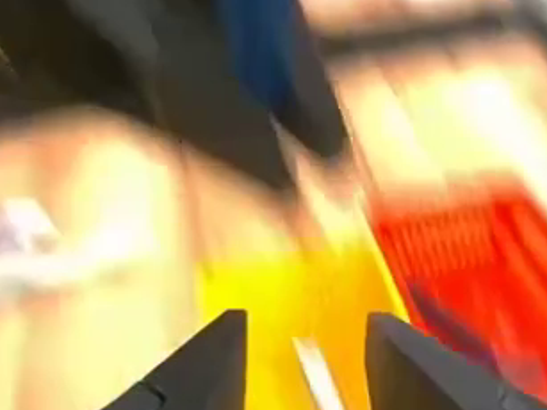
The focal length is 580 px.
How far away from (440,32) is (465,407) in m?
0.633

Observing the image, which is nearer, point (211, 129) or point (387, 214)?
point (211, 129)

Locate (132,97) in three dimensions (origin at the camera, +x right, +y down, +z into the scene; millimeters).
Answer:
(-33, -25, 137)

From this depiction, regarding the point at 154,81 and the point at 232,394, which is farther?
the point at 154,81

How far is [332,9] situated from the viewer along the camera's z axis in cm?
68.4

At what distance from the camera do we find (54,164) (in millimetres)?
527

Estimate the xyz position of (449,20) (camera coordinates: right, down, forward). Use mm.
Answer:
(194, -203, 651)

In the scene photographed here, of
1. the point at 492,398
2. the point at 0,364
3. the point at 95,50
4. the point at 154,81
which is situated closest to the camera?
the point at 492,398

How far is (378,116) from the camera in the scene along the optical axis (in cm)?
54.9

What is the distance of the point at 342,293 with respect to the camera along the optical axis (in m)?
0.387

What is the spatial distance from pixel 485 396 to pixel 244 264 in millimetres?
290

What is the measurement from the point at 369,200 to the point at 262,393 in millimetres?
189

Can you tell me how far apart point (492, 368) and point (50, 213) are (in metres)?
0.360

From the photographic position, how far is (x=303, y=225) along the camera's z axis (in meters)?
0.457

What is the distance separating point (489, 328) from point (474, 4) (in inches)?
16.98

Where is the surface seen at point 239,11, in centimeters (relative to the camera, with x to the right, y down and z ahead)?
(-0.7, -3.9, 12.0)

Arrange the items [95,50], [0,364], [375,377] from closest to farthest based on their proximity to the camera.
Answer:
[375,377]
[95,50]
[0,364]

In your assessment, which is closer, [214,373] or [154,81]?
[214,373]

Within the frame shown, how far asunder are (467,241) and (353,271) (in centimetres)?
9.1

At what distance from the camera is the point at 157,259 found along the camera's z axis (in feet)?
1.443

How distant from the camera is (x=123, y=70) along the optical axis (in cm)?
13.9

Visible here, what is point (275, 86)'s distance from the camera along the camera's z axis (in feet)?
0.386

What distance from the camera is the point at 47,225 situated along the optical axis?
0.463 meters
